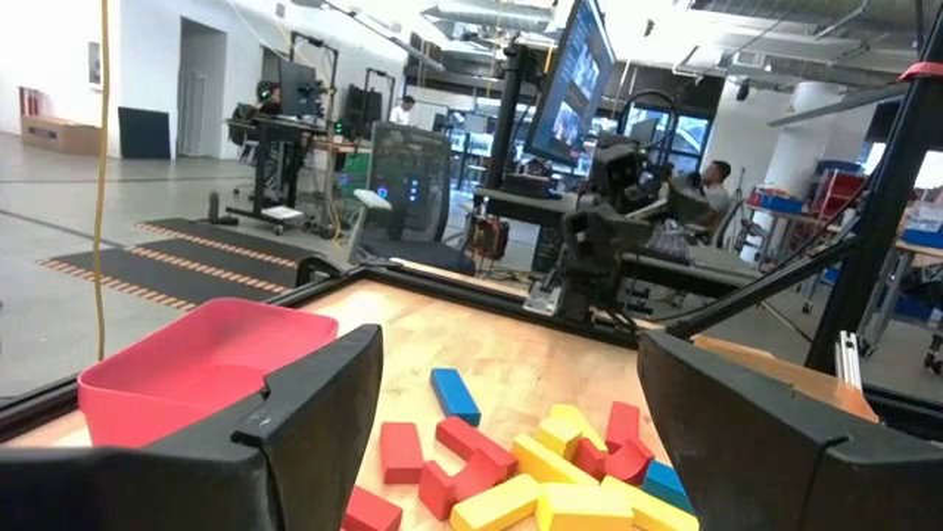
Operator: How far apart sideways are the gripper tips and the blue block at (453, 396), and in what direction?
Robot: Left: 3.4 centimeters.
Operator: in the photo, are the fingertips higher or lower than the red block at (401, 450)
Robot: Higher.
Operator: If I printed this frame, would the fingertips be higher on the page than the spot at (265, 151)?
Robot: No.
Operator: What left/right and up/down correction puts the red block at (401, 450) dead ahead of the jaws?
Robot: Left: 7.1 centimeters, down: 21.3 centimeters.
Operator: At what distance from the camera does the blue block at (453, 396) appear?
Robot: 47.9 centimeters.
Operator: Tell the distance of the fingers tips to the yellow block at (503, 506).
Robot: 27.7 centimeters.
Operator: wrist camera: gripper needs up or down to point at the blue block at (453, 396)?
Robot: Down.
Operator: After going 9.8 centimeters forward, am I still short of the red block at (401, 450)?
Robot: Yes.
